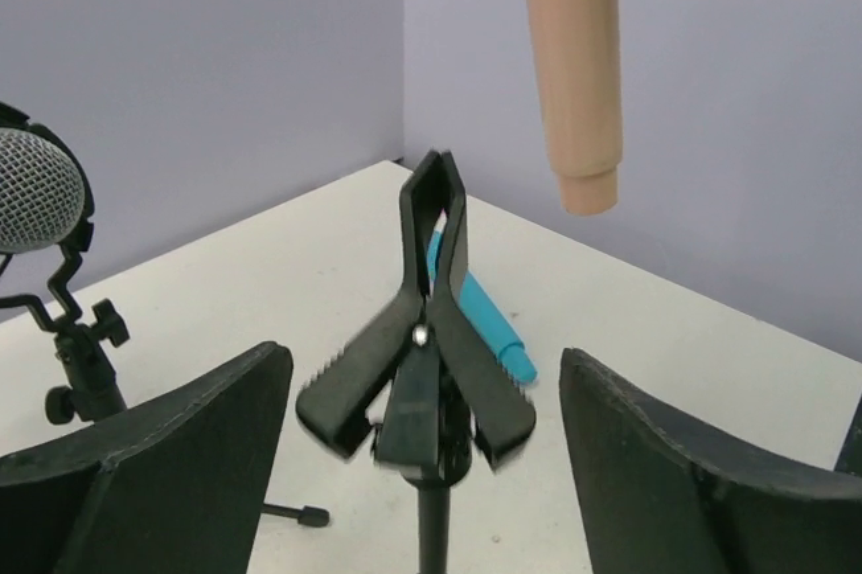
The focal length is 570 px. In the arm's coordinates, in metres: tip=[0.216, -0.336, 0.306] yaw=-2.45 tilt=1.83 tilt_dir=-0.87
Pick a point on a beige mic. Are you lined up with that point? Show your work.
Beige mic: pixel (586, 152)
Spot straight below the gripper: (421, 356)
Error right in the image ~ 0.060 m
Error up in the image ~ 0.104 m
Image right, in the arm's axes = (cos(yaw), sin(yaw)) = (cos(-2.45), sin(-2.45)) = (-0.770, -0.638)
Image up, in the arm's axes = (-sin(yaw), cos(yaw)) = (0.638, -0.770)
Move = error right * image right + error up * image up = 0.060 * (-0.770, -0.638) + 0.104 * (0.638, -0.770) = (0.020, -0.118) m
Goal = tip + move = (0.216, -0.336) + (0.020, -0.118) = (0.236, -0.454) m
Length of the move = sqrt(0.020**2 + (-0.118)**2) = 0.120 m
Lined up (within 0.02 m)? 0.120 >= 0.02, so no
